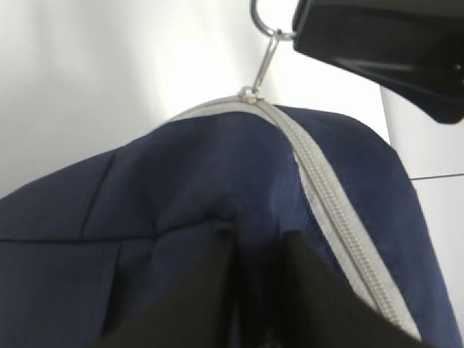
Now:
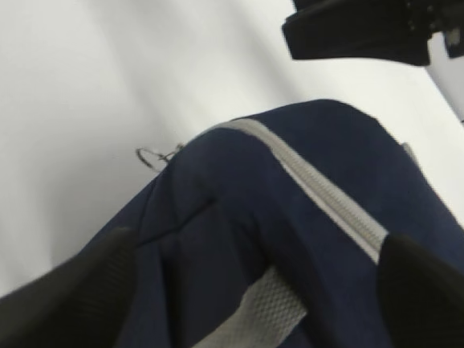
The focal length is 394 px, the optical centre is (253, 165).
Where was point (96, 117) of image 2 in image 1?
[47, 9]
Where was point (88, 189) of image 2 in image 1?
[6, 90]
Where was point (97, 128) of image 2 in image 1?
[44, 22]
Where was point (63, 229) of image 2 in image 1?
out of view
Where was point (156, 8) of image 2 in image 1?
out of view
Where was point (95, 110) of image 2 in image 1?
[49, 0]
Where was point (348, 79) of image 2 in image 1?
[321, 92]
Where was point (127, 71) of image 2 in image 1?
out of view
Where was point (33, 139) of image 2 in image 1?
out of view
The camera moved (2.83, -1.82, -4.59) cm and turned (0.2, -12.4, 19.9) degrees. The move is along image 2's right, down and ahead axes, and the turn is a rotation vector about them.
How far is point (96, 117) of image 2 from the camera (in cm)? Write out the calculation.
Match in image 1: (47, 9)
Lens distortion: small
Without the rotation = (47, 9) rotated by (-0.2, 12.4, -19.9) degrees = (109, 83)
Shift in y = 83 − 117 = -34 px
Pixels from centre = 83 − 165 = -82 px
Depth = (focal length × move down − pixels from centre × move ahead) ÷ shift = (394 × (-1.82) − (-82) × (-4.59)) ÷ (-34) = (-717.08 − 376.38) ÷ (-34) = -1093.46 ÷ (-34) = 32.2 cm
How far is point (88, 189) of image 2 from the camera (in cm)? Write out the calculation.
Match in image 1: (6, 90)
Lens distortion: small
Without the rotation = (6, 90) rotated by (-0.2, 12.4, -19.9) degrees = (102, 165)
Shift in y = 165 − 189 = -24 px
Pixels from centre = 165 − 165 = 0 px
Depth = (focal length × move down − pixels from centre × move ahead) ÷ shift = (394 × (-1.82) − 0 × (-4.59)) ÷ (-24) = (-717.08 − 0) ÷ (-24) = -717.08 ÷ (-24) = 29.9 cm
